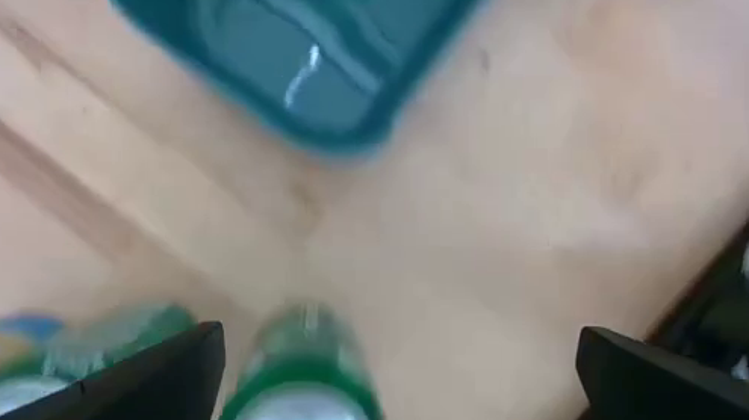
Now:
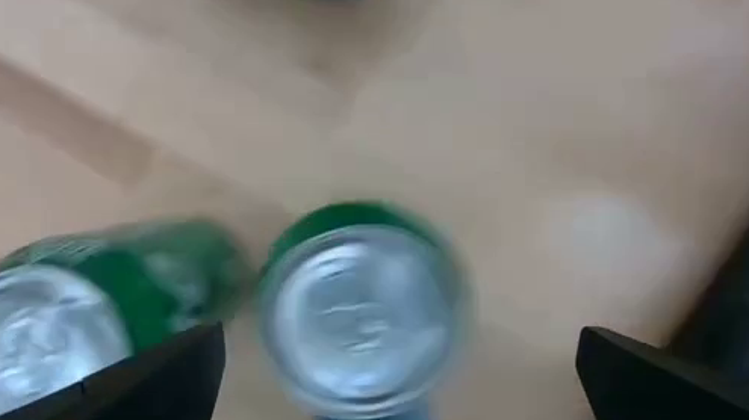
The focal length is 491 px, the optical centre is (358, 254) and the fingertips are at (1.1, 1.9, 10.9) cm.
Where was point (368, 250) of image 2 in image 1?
[311, 406]
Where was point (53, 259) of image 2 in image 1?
[63, 373]
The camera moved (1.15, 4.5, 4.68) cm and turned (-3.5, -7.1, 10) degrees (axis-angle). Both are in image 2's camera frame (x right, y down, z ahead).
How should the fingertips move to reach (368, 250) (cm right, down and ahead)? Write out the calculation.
In image 1: (311, 406)
Lens distortion: small
With the camera's turn undone = (311, 406) rotated by (3.5, 7.1, -10) degrees = (396, 374)
Disparity in y = 374 − 250 = 124 px
Pixels from centre = 374 − 254 = 120 px
Depth = (focal length × move down − pixels from centre × move ahead) / disparity = (491 × 4.5 − 120 × 4.68) / 124 = (2209.5 − 561.6) / 124 = 1647.9 / 124 = 13.3 cm
Right of the camera = (x − centre x) × depth / focal length = (368 − 358) × 13.3 / 491 = 0.3 cm
Down from the camera = (y − centre y) × depth / focal length = (250 − 254) × 13.3 / 491 = -0.1 cm
Offset = (right, down, depth) − fingertips = (0.3, -0.1, 13.3) − (1.1, 1.9, 10.9) = (-0.8, -2.0, 2.4) cm
Between the fingers? no
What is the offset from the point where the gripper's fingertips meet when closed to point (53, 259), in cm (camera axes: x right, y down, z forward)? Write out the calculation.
In image 1: (63, 373)
Lens distortion: small
With the camera's turn undone = (63, 373) rotated by (3.5, 7.1, -10) degrees = (164, 376)
Disparity in y = 376 − 259 = 117 px
Pixels from centre = 376 − 254 = 122 px
Depth = (focal length × move down − pixels from centre × move ahead) / disparity = (491 × 4.5 − 122 × 4.68) / 117 = (2209.5 − 570.96) / 117 = 1638.54 / 117 = 14.0 cm
Right of the camera = (x − centre x) × depth / focal length = (53 − 358) × 14.0 / 491 = -8.7 cm
Down from the camera = (y − centre y) × depth / focal length = (259 − 254) × 14.0 / 491 = 0.1 cm
Offset = (right, down, depth) − fingertips = (-8.7, 0.1, 14.0) − (1.1, 1.9, 10.9) = (-9.8, -1.8, 3.1) cm
Between the fingers? no
